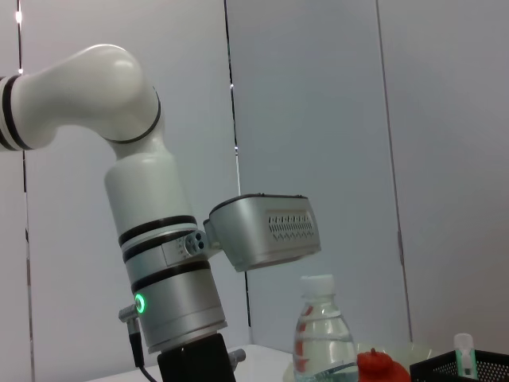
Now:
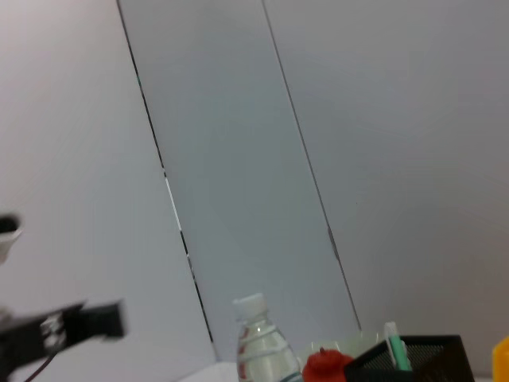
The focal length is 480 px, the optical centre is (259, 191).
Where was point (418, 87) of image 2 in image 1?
out of view
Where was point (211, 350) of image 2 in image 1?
[248, 333]
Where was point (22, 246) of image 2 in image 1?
[93, 192]
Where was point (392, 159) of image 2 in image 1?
[486, 171]
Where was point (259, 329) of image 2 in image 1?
[323, 311]
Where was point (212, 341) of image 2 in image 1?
[250, 326]
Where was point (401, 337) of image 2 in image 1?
[475, 351]
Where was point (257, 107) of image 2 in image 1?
[346, 97]
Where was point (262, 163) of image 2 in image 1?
[340, 155]
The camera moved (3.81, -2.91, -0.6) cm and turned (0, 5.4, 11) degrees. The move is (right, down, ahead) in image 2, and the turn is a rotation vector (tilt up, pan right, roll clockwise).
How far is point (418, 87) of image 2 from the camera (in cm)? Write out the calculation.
Match in image 1: out of view, so can't triangulate
Depth by eye ≈ 57.6 cm
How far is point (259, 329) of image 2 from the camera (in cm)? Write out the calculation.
Match in image 1: (323, 311)
Lens distortion: small
Corrected for the turn = (323, 311) rotated by (0, -5.4, -11) degrees = (299, 300)
Parallax in x = 299 - 259 = 40 px
Pixels from centre = 299 - 259 = 40 px
Depth = (focal length * move right - pixels from centre * move ahead) / parallax = (480 * 3.81 - 40 * (-0.6)) / 40 = (1828.8 - (-24)) / 40 = 1852.8 / 40 = 46.3 cm
